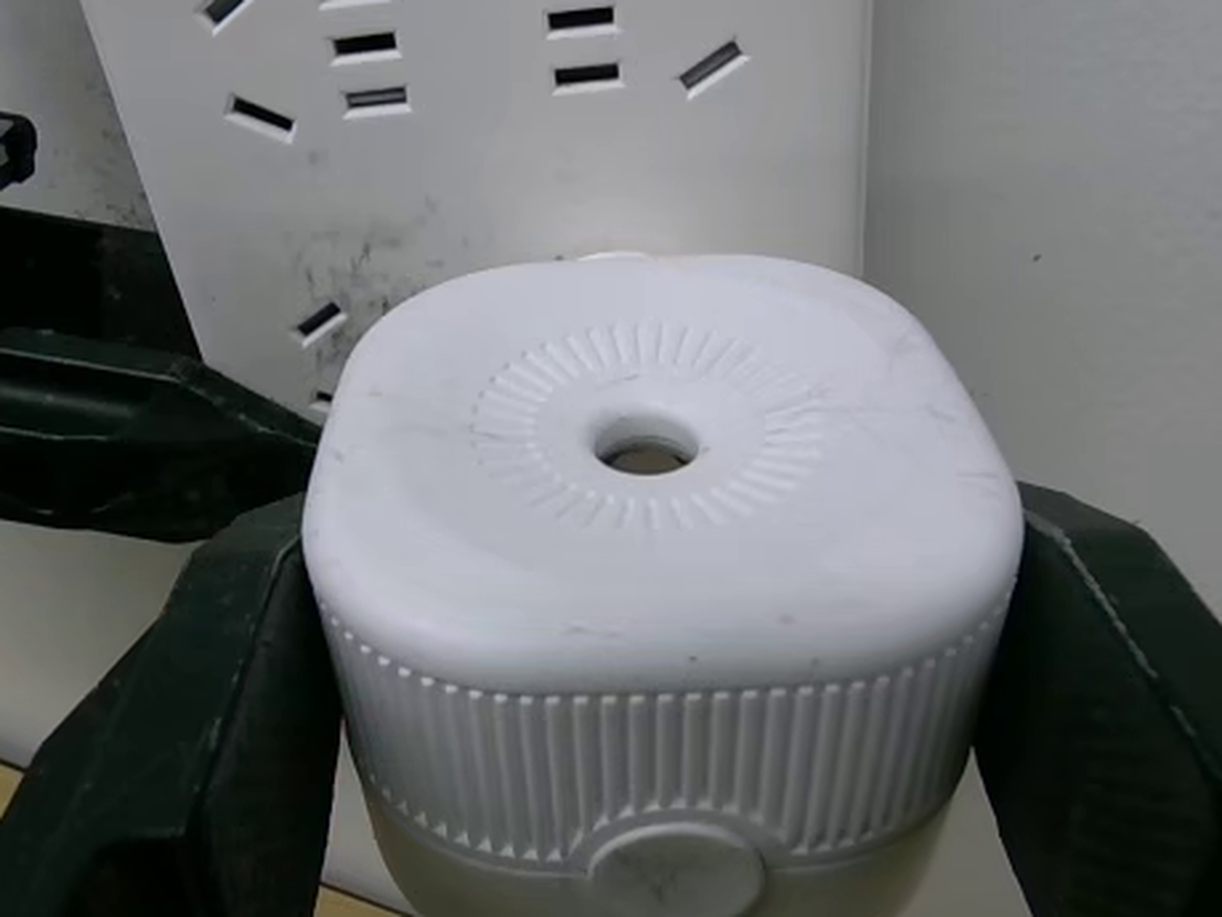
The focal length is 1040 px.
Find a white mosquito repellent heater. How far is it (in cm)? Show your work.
Location: (662, 527)
Edge pixels: (325, 616), (1002, 616)
Apparent span = 1002 − 325 = 677 px
Physical span ≈ 4.8 cm
Distance from the camera = focal length × physical span ÷ apparent span = 1040 × 4.8 ÷ 677 = 7.4 cm
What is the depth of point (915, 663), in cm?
7.0
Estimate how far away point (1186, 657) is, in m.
0.066
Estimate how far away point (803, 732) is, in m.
0.070
